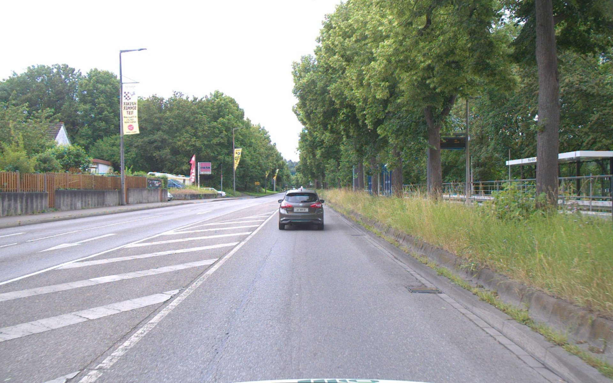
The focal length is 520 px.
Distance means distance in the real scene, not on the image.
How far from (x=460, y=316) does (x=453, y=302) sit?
863 mm

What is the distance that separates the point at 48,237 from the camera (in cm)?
1579

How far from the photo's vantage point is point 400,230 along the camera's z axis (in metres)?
14.5

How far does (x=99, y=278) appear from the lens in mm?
8634

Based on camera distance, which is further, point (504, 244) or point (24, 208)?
point (24, 208)

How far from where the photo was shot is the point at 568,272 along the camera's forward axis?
552 cm

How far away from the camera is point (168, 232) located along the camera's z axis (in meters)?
17.7

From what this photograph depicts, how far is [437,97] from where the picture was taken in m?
16.9

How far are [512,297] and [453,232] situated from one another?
9.82 feet

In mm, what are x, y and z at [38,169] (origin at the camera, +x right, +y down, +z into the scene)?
(-16686, -1108, 31453)

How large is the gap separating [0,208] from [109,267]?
1666 cm

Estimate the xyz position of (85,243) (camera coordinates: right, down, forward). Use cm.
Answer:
(-628, 146, 1431)

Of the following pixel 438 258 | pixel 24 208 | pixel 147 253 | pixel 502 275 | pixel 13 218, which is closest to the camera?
pixel 502 275

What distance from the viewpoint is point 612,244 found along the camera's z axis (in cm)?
536

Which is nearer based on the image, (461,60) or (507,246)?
(507,246)

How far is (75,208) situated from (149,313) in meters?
27.4

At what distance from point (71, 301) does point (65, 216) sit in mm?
20203

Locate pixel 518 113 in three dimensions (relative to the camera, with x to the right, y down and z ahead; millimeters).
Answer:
(15158, -5213, 37654)

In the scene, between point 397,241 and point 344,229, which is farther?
point 344,229

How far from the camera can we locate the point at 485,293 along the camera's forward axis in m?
6.75

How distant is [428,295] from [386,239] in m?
7.05

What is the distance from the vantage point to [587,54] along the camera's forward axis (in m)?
11.4

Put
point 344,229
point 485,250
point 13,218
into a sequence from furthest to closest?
point 13,218, point 344,229, point 485,250
